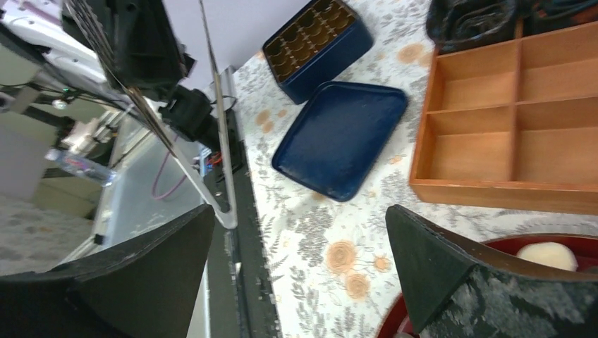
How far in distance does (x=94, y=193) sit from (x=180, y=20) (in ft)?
7.36

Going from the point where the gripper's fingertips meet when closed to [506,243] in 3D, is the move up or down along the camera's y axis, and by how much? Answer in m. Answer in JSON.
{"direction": "down", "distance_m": 0.043}

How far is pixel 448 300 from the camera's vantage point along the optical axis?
8.6 cm

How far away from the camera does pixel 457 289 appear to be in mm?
81

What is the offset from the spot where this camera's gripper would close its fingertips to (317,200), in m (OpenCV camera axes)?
(0.023, 0.022, 0.290)

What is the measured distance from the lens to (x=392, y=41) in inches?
19.87

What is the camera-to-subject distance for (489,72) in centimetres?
36.5

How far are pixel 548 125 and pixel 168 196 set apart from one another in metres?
0.70

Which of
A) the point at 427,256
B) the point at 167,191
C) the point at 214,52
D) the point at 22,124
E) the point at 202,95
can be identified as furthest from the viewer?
the point at 22,124

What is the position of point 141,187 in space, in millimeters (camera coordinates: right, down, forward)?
(-436, 41, 824)

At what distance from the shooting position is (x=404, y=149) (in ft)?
1.29

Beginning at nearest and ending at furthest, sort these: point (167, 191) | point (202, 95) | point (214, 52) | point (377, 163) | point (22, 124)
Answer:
point (377, 163) < point (202, 95) < point (167, 191) < point (214, 52) < point (22, 124)

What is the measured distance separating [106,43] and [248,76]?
0.54m

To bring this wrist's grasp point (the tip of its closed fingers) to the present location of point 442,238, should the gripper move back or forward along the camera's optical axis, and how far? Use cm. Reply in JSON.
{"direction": "back", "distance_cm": 5.4}

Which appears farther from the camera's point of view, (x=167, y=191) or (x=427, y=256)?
(x=167, y=191)

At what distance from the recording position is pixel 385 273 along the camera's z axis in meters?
0.33

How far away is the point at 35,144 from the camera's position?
87.20 inches

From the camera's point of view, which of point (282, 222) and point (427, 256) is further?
point (282, 222)

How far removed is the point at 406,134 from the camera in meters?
0.40

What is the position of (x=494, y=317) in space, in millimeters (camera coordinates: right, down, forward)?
(42, 32, 66)

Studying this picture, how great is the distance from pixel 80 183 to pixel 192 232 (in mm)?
2825

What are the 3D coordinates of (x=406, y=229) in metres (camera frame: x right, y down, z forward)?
(0.041, 0.023, 0.120)

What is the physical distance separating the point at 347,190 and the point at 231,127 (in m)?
0.36

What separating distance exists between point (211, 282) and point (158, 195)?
0.35 meters

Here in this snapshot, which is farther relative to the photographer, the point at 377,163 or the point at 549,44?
the point at 377,163

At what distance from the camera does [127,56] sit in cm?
23.2

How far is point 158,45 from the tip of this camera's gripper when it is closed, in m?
0.21
